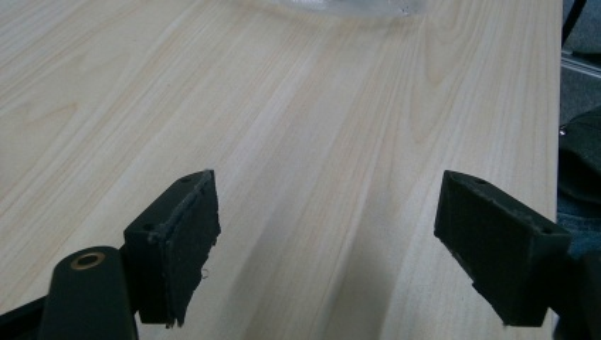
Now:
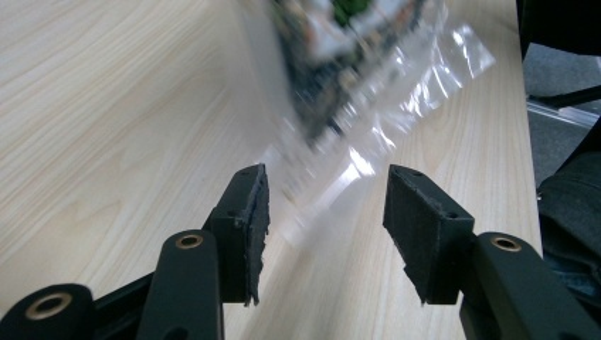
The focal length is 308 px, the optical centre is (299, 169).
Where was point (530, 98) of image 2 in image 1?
[573, 55]
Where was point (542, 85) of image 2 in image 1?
[589, 41]
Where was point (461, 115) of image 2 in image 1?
[477, 28]
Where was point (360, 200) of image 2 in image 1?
[345, 112]
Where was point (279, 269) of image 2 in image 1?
[243, 178]
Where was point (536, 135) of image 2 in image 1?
[574, 96]
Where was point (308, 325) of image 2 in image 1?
[268, 236]
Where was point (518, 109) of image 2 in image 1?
[550, 23]
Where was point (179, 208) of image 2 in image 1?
[139, 113]
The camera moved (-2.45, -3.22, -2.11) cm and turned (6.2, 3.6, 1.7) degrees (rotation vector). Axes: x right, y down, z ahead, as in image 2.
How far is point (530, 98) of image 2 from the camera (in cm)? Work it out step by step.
Match in image 1: (573, 55)
Lens distortion: small
Corrected for the turn = (573, 55) rotated by (-6.2, -3.6, -1.7) degrees = (529, 89)
Shift in y = 89 - 98 = -9 px, too small to triangulate
Depth ~ 129.4 cm
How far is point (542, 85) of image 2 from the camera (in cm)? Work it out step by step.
Match in image 1: (589, 41)
Lens distortion: small
Corrected for the turn = (589, 41) rotated by (-6.2, -3.6, -1.7) degrees = (542, 77)
Shift in y = 77 - 85 = -8 px, too small to triangulate
Depth ~ 134.5 cm
